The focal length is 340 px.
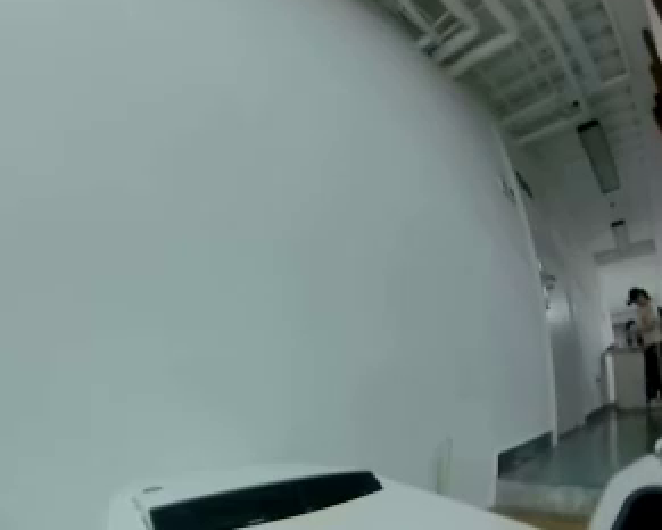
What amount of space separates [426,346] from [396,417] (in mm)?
254

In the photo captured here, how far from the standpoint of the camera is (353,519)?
288 mm

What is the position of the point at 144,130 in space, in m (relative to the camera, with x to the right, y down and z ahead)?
(-0.340, -0.281, 0.622)

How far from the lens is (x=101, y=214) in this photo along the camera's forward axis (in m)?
0.50

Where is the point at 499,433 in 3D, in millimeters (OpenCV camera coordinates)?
(682, 596, 1206)

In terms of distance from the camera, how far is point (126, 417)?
15.92 inches

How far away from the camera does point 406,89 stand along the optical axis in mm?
1602

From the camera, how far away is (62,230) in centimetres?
44.8

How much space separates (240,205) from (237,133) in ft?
0.65

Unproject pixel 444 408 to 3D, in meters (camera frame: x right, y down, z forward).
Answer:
(0.355, 0.404, 0.972)

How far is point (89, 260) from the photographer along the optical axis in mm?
461

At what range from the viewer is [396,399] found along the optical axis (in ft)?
2.73

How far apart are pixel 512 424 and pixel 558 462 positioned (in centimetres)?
34.7

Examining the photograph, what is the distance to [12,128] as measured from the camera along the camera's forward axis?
448 millimetres

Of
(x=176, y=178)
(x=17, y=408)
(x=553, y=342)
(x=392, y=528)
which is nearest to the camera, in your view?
(x=392, y=528)

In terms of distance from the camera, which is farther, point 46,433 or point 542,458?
point 542,458

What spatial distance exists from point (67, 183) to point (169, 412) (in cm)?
42.2

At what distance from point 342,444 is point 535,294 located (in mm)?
1807

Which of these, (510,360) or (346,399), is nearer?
(346,399)

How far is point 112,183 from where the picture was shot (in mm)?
537

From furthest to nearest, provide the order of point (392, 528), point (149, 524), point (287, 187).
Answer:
point (287, 187) > point (392, 528) > point (149, 524)

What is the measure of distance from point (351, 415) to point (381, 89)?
1239mm

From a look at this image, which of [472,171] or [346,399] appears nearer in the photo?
[346,399]
